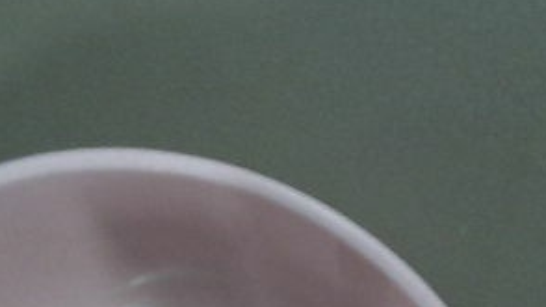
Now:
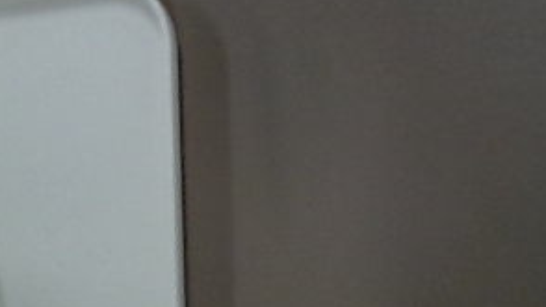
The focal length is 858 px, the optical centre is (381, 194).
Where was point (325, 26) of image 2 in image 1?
out of view
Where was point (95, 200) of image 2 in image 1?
out of view
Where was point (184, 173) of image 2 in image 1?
out of view
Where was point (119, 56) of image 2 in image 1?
out of view
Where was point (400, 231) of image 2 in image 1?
out of view
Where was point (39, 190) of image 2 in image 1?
out of view
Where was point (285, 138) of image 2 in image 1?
out of view
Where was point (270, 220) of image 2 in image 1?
out of view
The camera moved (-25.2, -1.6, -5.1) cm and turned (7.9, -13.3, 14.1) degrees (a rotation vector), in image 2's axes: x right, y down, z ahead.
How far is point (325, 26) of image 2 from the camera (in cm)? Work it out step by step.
Same point in image 1: out of view, so can't triangulate
Depth by eye ≈ 32.8 cm
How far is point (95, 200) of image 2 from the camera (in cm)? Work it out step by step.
Same point in image 1: out of view, so can't triangulate
Depth by eye ≈ 35.6 cm
